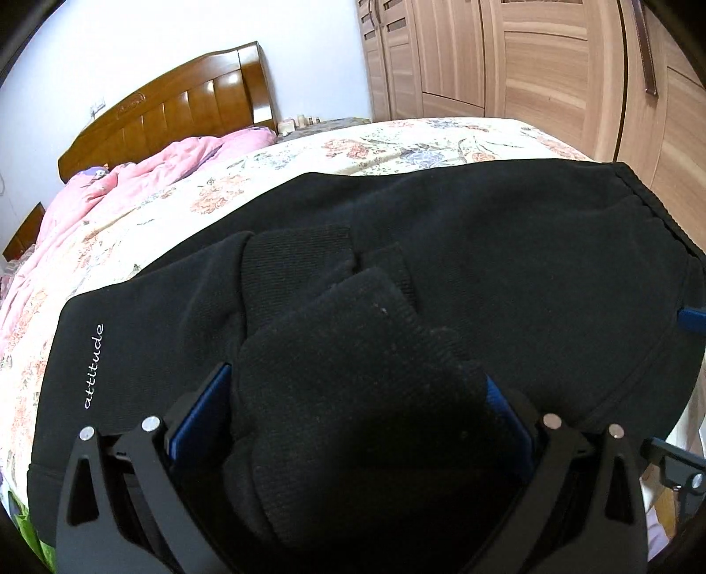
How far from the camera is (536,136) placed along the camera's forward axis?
35.3 centimetres

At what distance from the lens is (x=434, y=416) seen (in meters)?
0.072

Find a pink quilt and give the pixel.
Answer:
(133,177)

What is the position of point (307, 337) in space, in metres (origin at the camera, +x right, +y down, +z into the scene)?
(-0.014, 0.015, 0.087)

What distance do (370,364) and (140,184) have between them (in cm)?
112.3

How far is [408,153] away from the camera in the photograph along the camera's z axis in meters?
0.295

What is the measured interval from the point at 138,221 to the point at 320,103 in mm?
1545

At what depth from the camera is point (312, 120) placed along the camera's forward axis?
1.458m

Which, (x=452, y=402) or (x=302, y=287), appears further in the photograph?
(x=302, y=287)

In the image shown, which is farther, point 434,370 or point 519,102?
point 519,102

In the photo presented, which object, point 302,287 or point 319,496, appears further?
point 302,287

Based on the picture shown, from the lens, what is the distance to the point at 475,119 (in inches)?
16.45

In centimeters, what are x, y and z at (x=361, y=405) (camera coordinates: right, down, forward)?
(0.3, 3.2, 7.2)

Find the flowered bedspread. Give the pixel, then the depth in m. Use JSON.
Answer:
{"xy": [397, 146], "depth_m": 0.321}

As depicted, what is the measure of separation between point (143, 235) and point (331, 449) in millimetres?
369

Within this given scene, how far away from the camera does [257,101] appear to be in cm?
123.9

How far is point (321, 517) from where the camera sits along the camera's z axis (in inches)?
2.07

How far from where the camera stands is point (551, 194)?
0.170 meters

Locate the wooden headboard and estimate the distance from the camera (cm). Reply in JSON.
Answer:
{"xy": [177, 111], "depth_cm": 109.0}
